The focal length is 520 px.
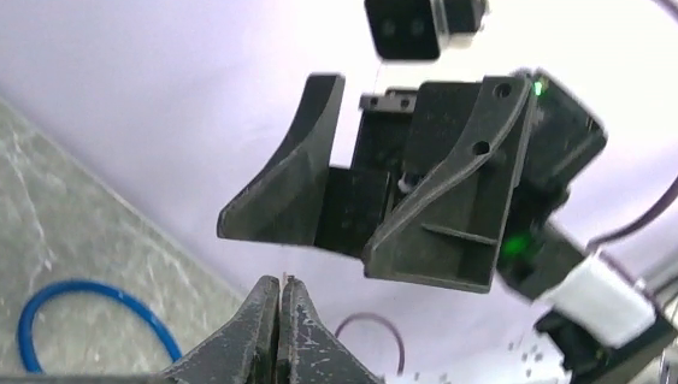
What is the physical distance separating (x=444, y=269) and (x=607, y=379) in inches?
15.36

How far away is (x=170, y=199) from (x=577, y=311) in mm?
576

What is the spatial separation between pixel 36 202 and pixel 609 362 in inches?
25.86

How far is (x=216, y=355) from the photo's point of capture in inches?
3.36

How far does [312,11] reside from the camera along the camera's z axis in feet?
2.28

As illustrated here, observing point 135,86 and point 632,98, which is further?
point 135,86

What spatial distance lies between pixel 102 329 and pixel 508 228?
1.396ft

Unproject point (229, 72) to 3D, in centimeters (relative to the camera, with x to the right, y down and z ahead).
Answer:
(-15.3, -16.5, 72.5)

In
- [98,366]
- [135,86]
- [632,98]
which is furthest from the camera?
[135,86]

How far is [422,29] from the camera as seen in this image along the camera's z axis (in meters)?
0.28

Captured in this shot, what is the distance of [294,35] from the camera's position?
70.4 cm

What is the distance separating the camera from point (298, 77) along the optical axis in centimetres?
72.0

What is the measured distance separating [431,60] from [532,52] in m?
0.45

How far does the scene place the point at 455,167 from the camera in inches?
8.87

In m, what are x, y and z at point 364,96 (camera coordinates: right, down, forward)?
(0.014, -0.054, 0.306)

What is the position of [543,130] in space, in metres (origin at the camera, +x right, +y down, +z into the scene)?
(0.122, -0.036, 0.323)

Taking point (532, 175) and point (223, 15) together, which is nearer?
point (532, 175)

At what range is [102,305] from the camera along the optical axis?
561 mm

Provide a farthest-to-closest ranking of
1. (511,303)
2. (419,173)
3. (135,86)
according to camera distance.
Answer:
(511,303), (135,86), (419,173)

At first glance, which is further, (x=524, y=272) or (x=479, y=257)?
(x=524, y=272)

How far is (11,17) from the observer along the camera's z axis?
2.384 ft

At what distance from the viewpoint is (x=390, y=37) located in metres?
0.29

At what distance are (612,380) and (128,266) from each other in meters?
0.56
